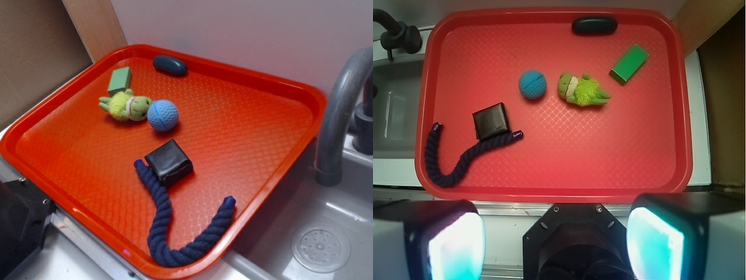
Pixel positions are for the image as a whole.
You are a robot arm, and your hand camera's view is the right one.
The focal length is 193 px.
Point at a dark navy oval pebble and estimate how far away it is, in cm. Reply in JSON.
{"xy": [594, 25], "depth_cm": 29.9}
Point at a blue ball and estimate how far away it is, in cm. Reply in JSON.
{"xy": [533, 84], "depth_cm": 27.9}
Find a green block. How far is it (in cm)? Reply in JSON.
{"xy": [629, 62], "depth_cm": 29.8}
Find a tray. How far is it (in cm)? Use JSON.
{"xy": [686, 117], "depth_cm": 28.5}
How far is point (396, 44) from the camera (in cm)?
29.9
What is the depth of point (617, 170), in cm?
29.4
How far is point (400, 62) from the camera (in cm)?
32.4
